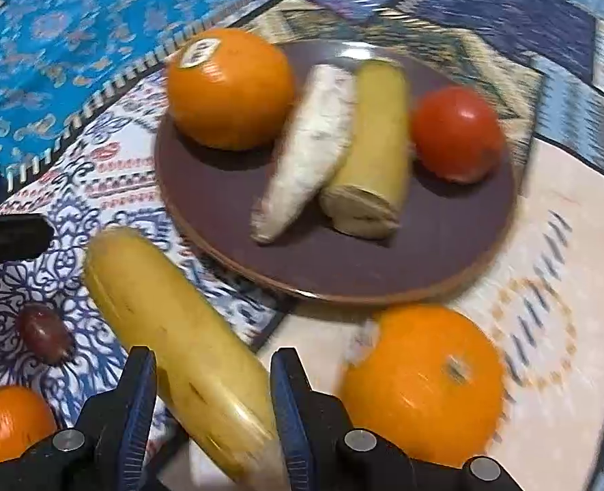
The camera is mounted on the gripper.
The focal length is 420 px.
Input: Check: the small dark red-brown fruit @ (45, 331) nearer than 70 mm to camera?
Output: nope
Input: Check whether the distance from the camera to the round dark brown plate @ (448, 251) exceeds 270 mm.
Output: nope
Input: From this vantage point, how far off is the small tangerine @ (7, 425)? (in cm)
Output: About 10.9 cm from the camera.
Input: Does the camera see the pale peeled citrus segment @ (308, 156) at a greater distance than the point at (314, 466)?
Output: yep
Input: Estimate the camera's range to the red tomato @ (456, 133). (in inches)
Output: 7.4 in.
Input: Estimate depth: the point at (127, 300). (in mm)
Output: Somewhere near 134 mm.
